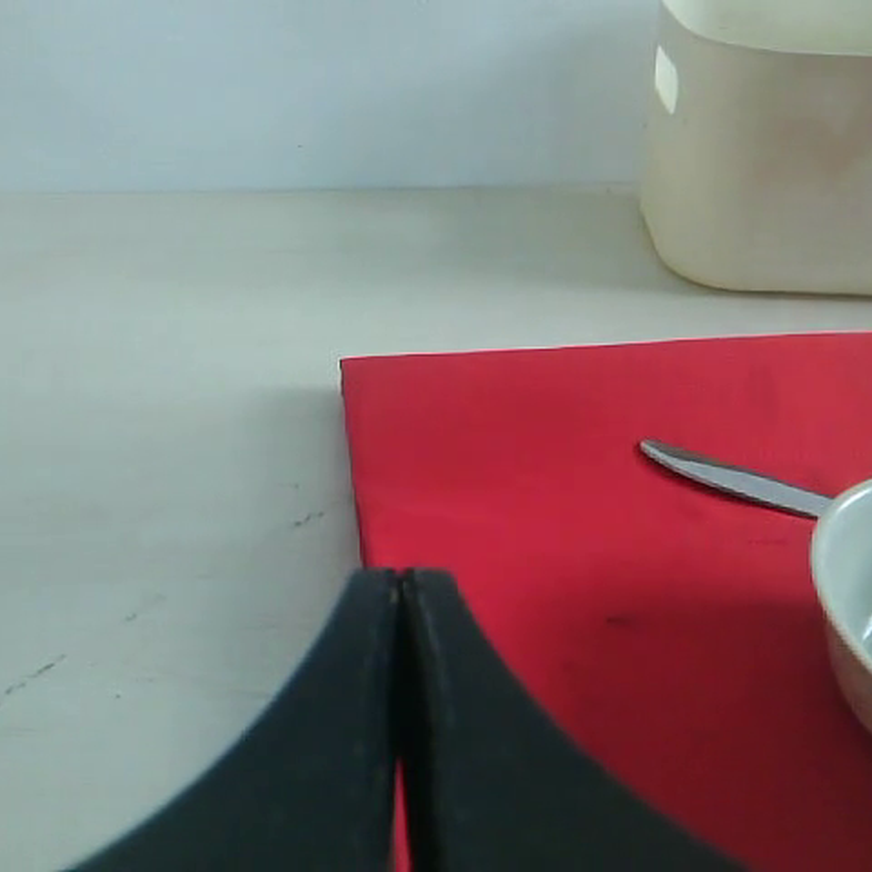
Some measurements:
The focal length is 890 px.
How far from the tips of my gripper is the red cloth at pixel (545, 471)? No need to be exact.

26 centimetres

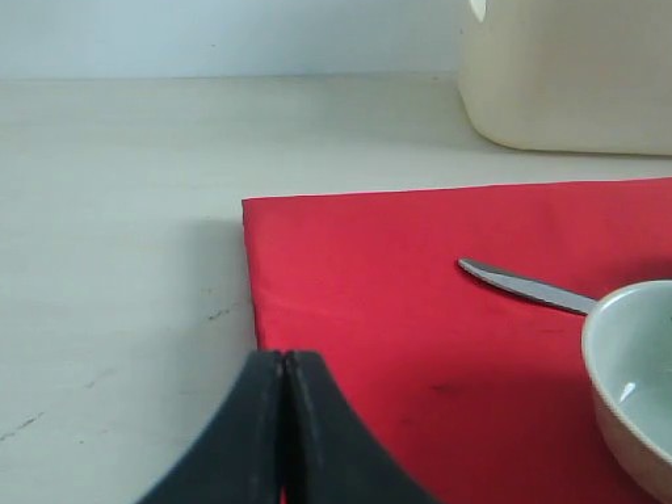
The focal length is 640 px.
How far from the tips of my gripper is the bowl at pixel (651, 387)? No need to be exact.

26 centimetres

